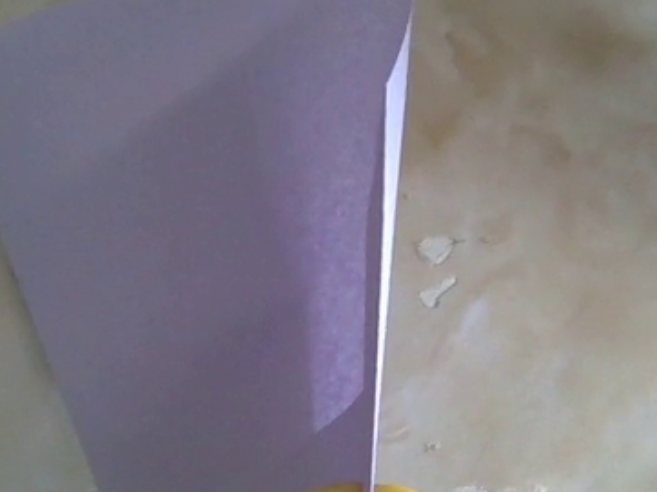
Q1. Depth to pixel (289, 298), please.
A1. 14.7 cm

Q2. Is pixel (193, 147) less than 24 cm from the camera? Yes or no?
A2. yes

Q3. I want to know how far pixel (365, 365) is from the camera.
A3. 14.7 cm

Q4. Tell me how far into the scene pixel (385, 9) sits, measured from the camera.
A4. 18.1 cm

